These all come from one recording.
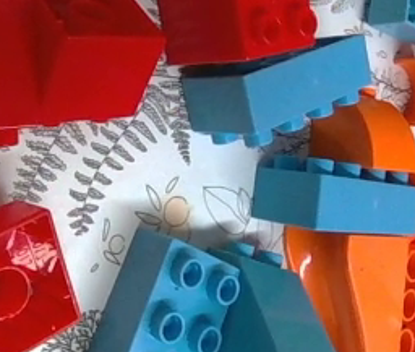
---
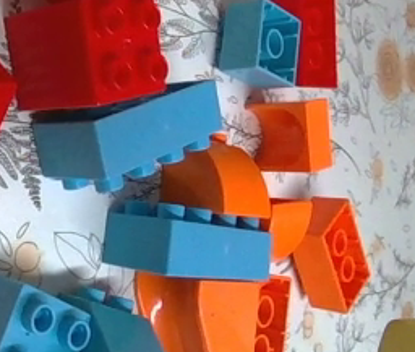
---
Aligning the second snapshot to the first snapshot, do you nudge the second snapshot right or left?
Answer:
right
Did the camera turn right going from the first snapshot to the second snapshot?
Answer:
yes
